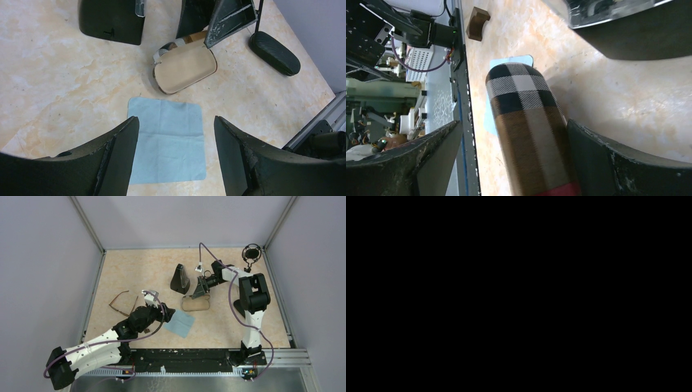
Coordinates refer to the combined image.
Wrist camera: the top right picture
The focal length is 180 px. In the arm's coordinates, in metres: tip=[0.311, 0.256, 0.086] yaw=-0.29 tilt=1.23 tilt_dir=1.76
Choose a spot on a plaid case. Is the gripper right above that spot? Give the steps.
Plaid case: pixel (529, 130)
Going straight down, the gripper lands at: (514, 123)
Offset right in the image ≈ 0.019 m
Offset up in the image ≈ -0.006 m
Image right, in the arm's axes = (cos(yaw), sin(yaw)) = (cos(-0.29), sin(-0.29)) = (0.958, -0.286)
Image up, in the arm's axes = (-sin(yaw), cos(yaw)) = (0.286, 0.958)
Move = offset right × image right + offset up × image up = 0.019 × (0.958, -0.286) + (-0.006) × (0.286, 0.958) = (0.016, -0.011) m
Goal = tip + move = (0.311, 0.256) + (0.016, -0.011) = (0.327, 0.245) m
Distance to move = √(0.016² + (-0.011)²) = 0.019 m
Lined up (within 0.02 m)? 0.019 < 0.02, so yes
